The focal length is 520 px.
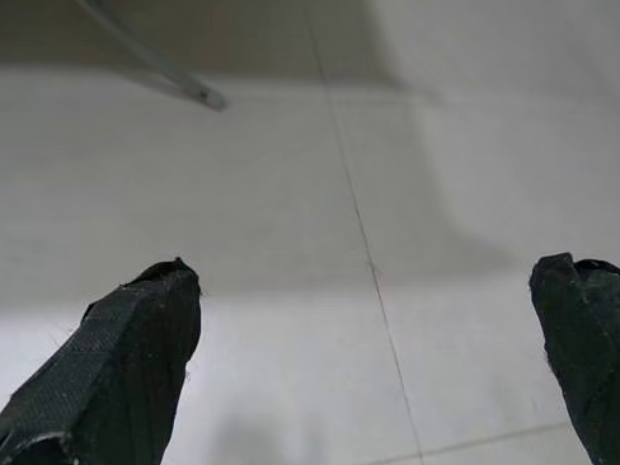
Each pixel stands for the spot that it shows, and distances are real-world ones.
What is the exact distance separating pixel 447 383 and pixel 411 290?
14.8 cm

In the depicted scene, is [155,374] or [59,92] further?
[59,92]

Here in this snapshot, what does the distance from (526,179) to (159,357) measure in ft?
3.25

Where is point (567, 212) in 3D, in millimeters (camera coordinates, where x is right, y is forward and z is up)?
(473, 943, 36)

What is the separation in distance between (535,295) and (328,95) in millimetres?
908

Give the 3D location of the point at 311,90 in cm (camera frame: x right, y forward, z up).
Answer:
(0.2, 96.8, 26.5)

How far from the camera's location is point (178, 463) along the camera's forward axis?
0.61m

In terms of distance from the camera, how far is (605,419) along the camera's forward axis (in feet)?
0.26

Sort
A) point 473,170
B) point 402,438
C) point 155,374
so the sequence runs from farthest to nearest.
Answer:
1. point 473,170
2. point 402,438
3. point 155,374

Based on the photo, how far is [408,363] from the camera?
74.0cm

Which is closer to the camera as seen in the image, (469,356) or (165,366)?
(165,366)

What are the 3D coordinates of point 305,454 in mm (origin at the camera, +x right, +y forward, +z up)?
(-6, 644, -274)

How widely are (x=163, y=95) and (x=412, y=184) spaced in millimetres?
458

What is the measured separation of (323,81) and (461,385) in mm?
595

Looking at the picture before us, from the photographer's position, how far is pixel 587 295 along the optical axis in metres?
0.08

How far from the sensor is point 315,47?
1.03 m

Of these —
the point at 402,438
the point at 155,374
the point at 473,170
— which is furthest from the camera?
the point at 473,170

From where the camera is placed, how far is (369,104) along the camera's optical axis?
981 millimetres

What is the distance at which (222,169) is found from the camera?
0.85 metres

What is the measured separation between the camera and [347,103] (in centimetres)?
96.9

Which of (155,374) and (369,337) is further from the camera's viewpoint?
(369,337)

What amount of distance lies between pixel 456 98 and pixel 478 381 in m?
0.57

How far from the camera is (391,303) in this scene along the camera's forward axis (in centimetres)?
78.7
